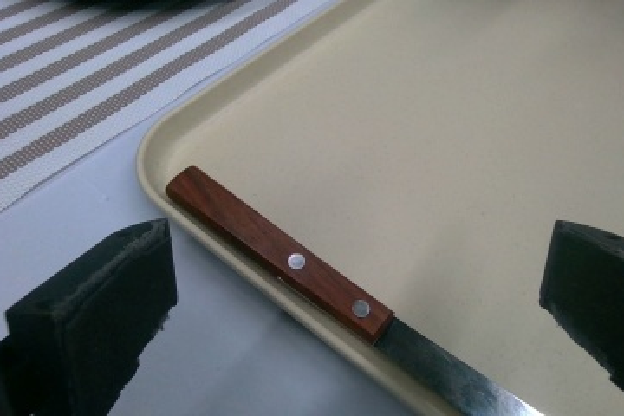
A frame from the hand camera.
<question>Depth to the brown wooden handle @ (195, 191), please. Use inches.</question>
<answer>Depth: 5.8 in.</answer>
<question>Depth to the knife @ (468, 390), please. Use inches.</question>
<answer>Depth: 4.6 in.</answer>
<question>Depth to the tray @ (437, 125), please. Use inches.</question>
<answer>Depth: 7.5 in.</answer>
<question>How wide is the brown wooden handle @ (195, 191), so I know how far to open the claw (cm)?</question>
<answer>I'd say 1.4 cm.</answer>
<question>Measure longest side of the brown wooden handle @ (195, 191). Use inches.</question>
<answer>Around 3.8 in, longest side.</answer>
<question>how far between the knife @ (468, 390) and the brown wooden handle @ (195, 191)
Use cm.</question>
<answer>Around 11.9 cm.</answer>
